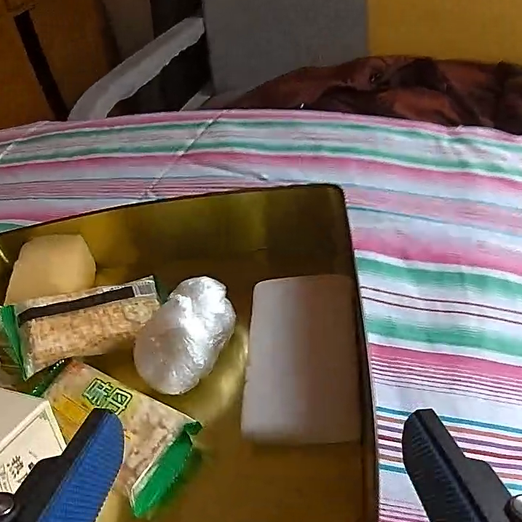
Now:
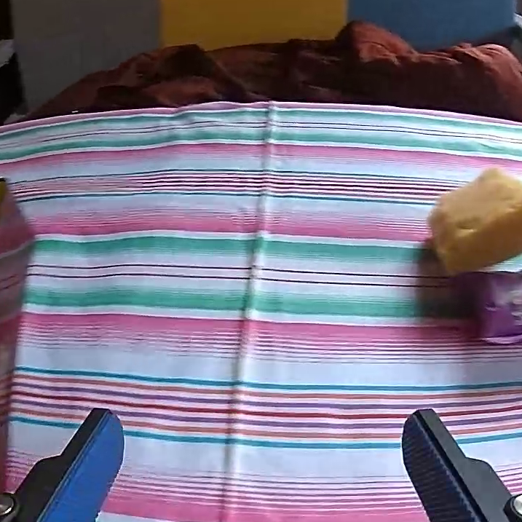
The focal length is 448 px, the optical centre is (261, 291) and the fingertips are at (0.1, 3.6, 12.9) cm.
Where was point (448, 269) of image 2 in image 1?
out of view
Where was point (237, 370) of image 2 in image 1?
out of view
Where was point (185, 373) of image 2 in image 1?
out of view
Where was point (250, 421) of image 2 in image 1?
out of view
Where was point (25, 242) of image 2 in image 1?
[348, 259]
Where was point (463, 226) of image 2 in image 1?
out of view
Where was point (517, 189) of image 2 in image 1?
out of view
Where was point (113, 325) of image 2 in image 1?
[467, 369]
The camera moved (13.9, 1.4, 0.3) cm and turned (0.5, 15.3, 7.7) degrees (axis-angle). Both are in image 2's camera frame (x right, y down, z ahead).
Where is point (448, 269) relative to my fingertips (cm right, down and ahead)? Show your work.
In image 1: out of view, so can't triangulate
Estimated depth ≈ 24.2 cm
Right of the camera ≈ 10.7 cm
Down from the camera ≈ -1.2 cm
From the fingertips = (right, down, depth) - fingertips = (10.7, -1.2, 24.2) - (0.1, 3.6, 12.9) = (10.6, -4.8, 11.3) cm
Between the fingers? no
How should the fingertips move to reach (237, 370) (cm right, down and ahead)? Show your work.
In image 1: out of view, so can't triangulate
Estimated depth ≈ 22.4 cm
Right of the camera = (x - centre x) · depth / focal length = (237 - 261) · 22.4 / 448 = -1.2 cm
Down from the camera = (y - centre y) · depth / focal length = (370 - 291) · 22.4 / 448 = 3.9 cm
From the fingertips = (right, down, depth) - fingertips = (-1.2, 3.9, 22.4) - (0.1, 3.6, 12.9) = (-1.3, 0.3, 9.5) cm
Between the fingers? no
